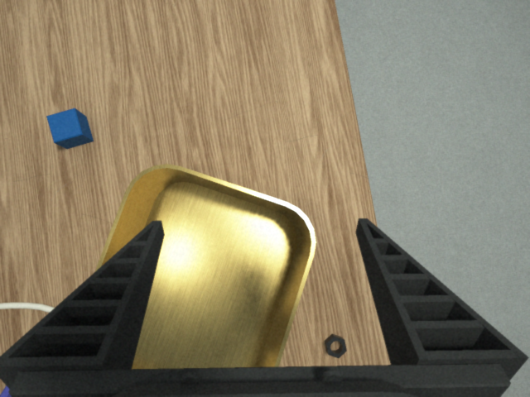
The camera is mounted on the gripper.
How far are the pincers' tips from the cube?
=> My estimate: 28.6 cm.
How far is the nut displaced sideways from the gripper fingers?
=> About 7.9 cm right, I think.
Could you tell me how far to the left or right the bin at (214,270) is from the fingers?
=> Looks like 4.7 cm left.
Can you confirm point (235,82) lies to the right of the end effector?
=> no
